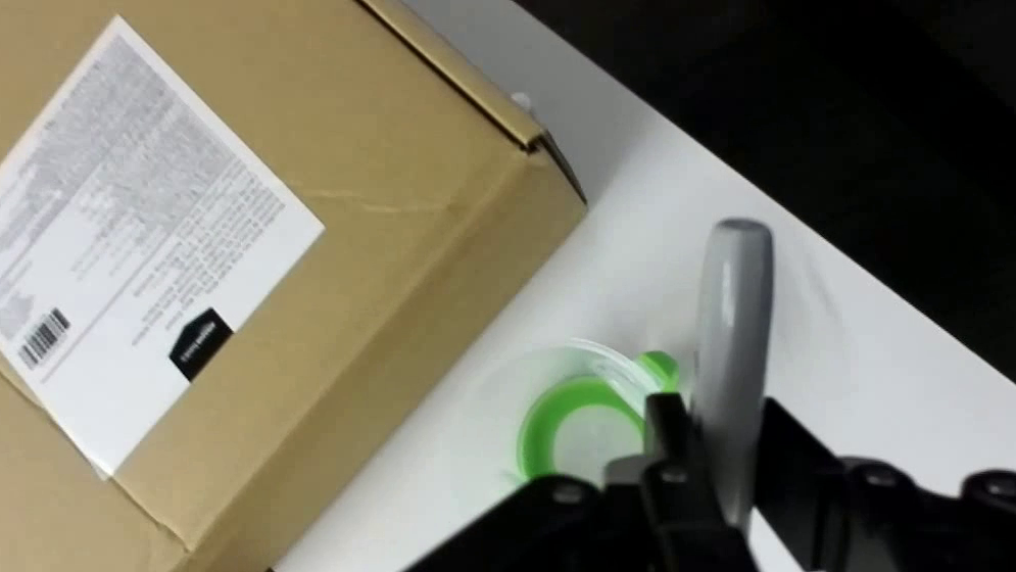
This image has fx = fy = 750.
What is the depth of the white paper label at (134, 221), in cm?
32.2
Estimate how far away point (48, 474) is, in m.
0.309
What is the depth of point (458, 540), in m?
0.108
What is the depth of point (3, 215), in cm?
32.5
